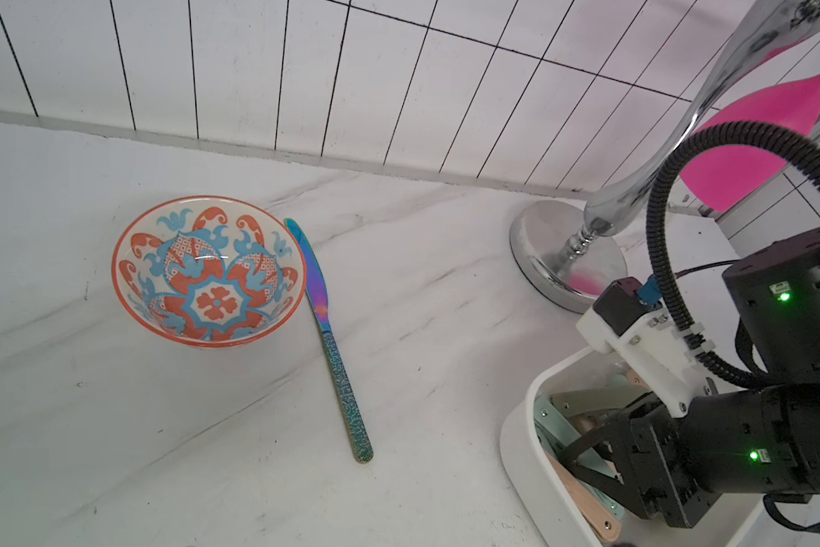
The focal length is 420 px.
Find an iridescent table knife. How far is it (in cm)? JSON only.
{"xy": [329, 337], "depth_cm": 34.5}
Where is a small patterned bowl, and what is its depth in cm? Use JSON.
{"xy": [211, 268], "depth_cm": 33.4}
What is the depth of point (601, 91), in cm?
50.4
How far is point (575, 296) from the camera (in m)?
0.45
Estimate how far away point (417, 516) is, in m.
0.30
